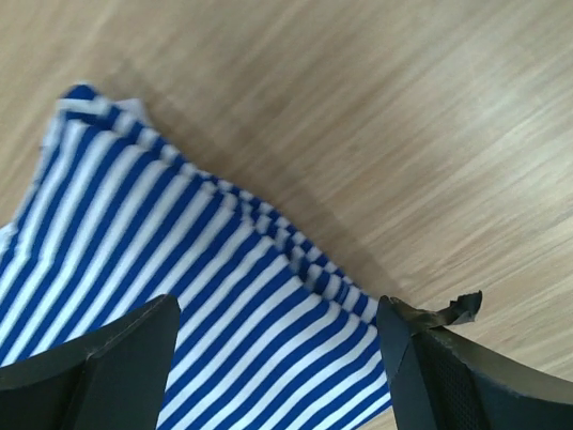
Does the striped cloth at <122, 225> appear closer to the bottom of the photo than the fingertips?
no

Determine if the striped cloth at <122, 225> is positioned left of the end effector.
yes

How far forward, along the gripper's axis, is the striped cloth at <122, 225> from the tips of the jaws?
about 3.5 cm

